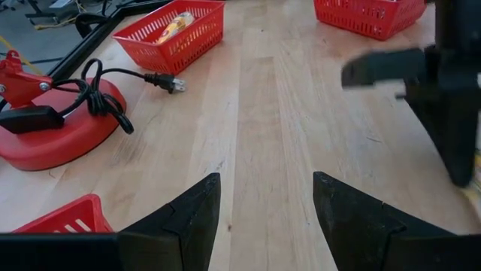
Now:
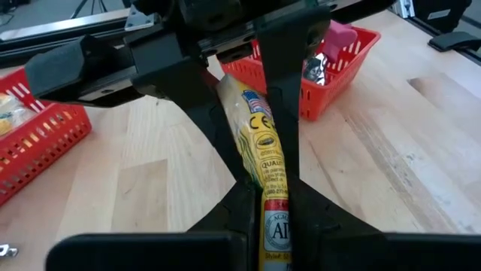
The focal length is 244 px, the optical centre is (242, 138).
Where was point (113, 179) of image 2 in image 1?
[238, 64]
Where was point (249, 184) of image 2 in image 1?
on the gripper
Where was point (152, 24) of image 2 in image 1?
moved
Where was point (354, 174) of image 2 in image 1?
hidden
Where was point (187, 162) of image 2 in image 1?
[288, 58]
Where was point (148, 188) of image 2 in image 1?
[262, 69]
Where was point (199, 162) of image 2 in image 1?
[296, 58]
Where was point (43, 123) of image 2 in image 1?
[201, 25]
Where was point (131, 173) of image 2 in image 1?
[250, 62]
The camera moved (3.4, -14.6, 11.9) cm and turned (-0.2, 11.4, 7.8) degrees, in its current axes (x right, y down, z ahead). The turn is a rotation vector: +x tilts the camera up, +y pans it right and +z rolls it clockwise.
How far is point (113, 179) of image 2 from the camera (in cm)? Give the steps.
Match in image 1: (238, 64)
Lens distortion: small
Corrected for the turn = (238, 64) rotated by (0.2, -11.4, -7.8) degrees = (178, 66)
Shift in y = 66 - 179 = -113 px
Pixels from centre = 66 - 138 = -72 px
Depth = (focal length * move down - pixels from centre * move ahead) / shift = (244 * (-14.6) - (-72) * 11.9) / (-113) = (-3562.4 - (-856.8)) / (-113) = -2705.6 / (-113) = 23.9 cm
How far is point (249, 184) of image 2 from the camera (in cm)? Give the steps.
Match in image 1: it moves with the camera, so can't triangulate
Depth by eye: about 9.2 cm
